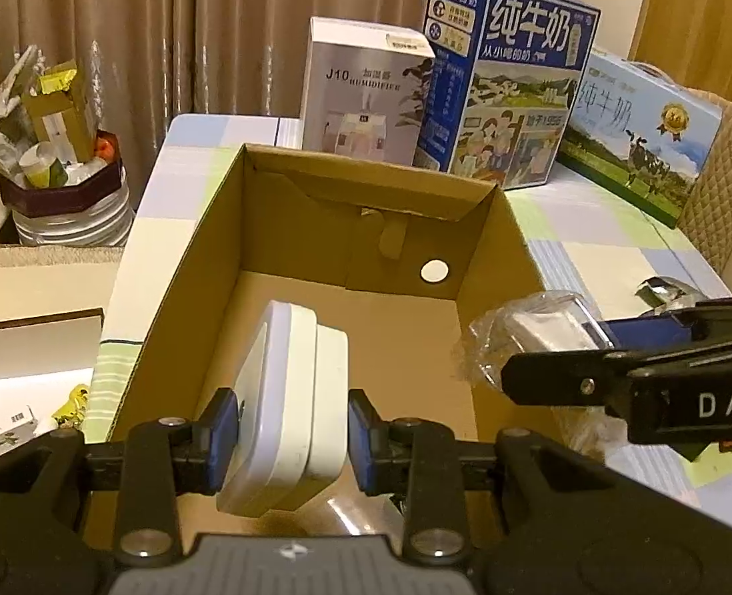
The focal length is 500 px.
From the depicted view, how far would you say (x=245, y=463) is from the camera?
123 millimetres

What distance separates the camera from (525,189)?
2.219 ft

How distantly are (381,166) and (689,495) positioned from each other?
1.262 ft

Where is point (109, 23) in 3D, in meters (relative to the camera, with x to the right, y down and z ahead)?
(-0.741, -0.823, 1.178)

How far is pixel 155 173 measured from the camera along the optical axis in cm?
53.7

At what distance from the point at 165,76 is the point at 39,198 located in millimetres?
677

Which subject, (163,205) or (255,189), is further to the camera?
(163,205)

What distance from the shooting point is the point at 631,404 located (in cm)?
11.7

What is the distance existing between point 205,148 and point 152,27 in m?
0.978

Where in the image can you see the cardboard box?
(200,264)

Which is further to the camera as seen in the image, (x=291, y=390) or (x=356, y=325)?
(x=356, y=325)

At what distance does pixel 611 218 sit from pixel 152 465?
728mm

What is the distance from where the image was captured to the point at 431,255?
0.428m

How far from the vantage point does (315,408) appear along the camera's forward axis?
0.127 meters

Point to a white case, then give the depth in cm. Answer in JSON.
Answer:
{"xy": [290, 411], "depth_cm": 12.2}

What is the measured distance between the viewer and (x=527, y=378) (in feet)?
0.541

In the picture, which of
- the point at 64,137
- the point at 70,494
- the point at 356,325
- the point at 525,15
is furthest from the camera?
the point at 64,137

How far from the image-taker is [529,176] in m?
0.663

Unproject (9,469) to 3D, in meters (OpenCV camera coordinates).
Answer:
(-0.063, 0.033, 0.069)
